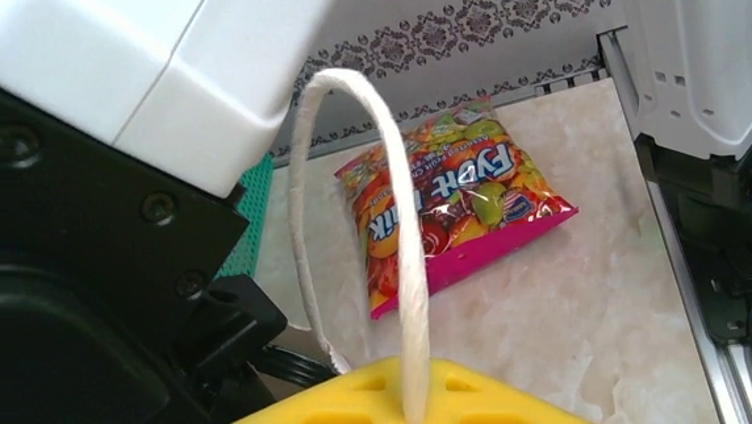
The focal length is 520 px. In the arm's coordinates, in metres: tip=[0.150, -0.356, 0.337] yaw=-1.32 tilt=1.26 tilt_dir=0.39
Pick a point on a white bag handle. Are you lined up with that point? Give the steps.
White bag handle: pixel (418, 327)
Spot straight below the gripper: below the picture
Offset right in the picture: about 0.011 m
Offset up in the picture: about -0.005 m (measured in the arm's xy plane; from this camera angle, the point appears above the landing spot)
Picture right, in the arm's axes = (cos(yaw), sin(yaw)) = (cos(-1.32), sin(-1.32)) = (0.248, -0.969)
Picture up, in the arm's axes = (-sin(yaw), cos(yaw)) = (0.969, 0.248)
Move = offset right * picture right + offset up * picture up = 0.011 * (0.248, -0.969) + (-0.005) * (0.969, 0.248) = (-0.002, -0.012) m
Goal = tip + move = (0.150, -0.356) + (-0.002, -0.012) = (0.148, -0.368) m
Distance to move = sqrt((-0.002)^2 + (-0.012)^2) = 0.012 m
Lined up (within 0.02 m)? 0.012 < 0.02, so yes
